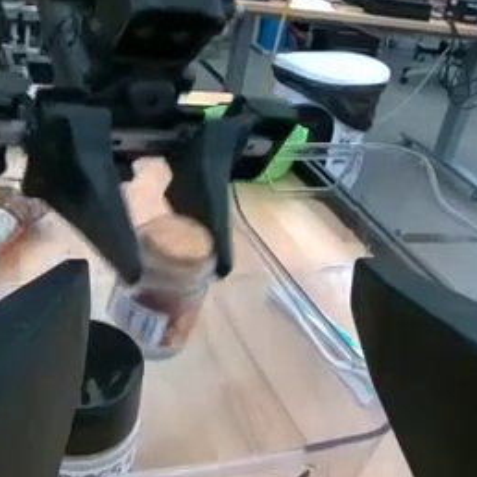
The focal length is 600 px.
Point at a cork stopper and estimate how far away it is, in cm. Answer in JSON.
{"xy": [172, 237], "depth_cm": 25.2}
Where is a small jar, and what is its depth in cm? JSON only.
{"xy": [152, 307], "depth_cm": 24.6}
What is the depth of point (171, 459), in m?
0.308
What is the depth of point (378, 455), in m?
0.325
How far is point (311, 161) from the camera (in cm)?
64.6
